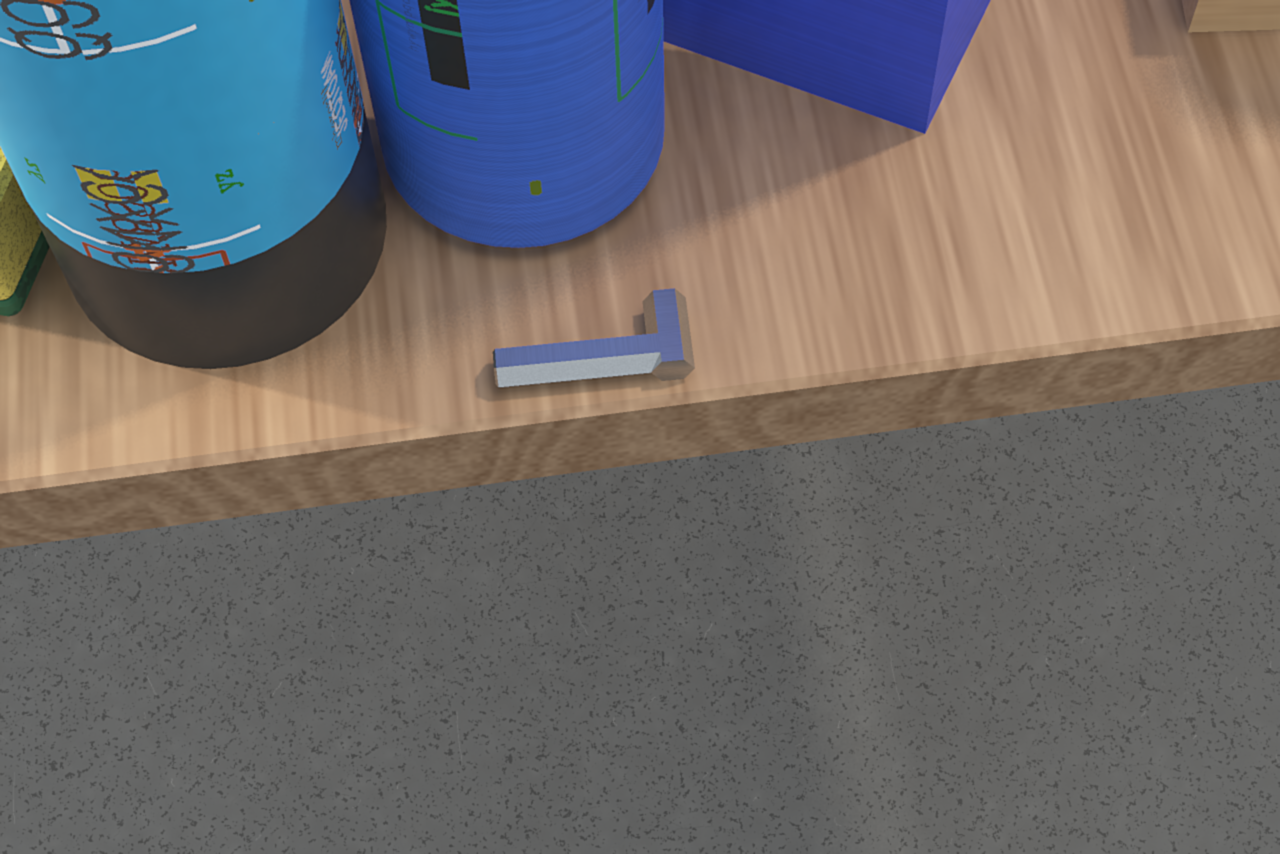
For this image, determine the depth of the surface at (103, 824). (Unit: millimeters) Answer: 1173 millimetres
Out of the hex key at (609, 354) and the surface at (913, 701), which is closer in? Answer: the hex key at (609, 354)
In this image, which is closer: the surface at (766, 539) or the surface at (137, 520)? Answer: the surface at (137, 520)
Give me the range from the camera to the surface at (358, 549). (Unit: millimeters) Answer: 1254 millimetres
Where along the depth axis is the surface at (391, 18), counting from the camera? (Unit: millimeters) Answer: 410 millimetres
